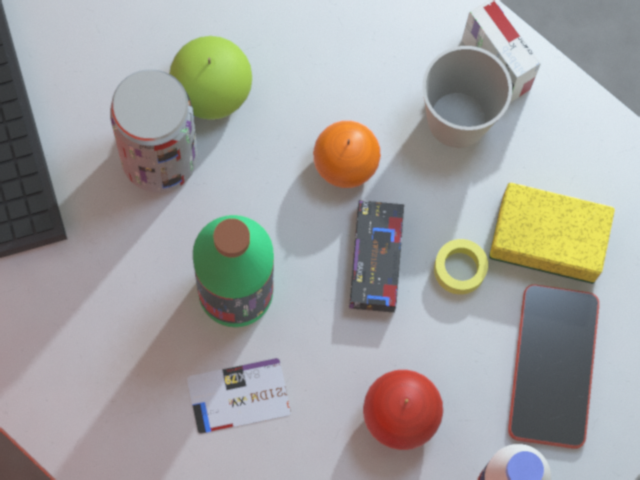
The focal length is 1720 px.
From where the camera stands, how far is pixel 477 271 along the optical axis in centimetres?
158.9

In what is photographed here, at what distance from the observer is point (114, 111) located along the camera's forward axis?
1.48 meters

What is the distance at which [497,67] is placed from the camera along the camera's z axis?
157.4cm

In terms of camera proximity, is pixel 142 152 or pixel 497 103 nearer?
pixel 142 152

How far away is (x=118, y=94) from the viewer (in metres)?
1.49

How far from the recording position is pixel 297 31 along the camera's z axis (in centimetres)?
166.1

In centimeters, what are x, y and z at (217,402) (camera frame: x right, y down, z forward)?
(-9.3, 14.7, 155.5)

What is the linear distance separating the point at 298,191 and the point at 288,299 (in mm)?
105

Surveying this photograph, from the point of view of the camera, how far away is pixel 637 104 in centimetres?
233.1

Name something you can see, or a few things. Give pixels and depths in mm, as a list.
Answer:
- jar (154, 130): 1477 mm
- box (502, 44): 1590 mm

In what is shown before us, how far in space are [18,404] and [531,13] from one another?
1.09 m

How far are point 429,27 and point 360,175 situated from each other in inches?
7.30

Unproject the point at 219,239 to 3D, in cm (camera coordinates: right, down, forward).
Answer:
(-8.3, 0.0, 141.4)

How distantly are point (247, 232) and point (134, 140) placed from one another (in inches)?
5.67

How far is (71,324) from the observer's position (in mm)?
1573

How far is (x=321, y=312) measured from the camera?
1.58 metres

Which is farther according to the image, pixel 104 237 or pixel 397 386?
pixel 104 237
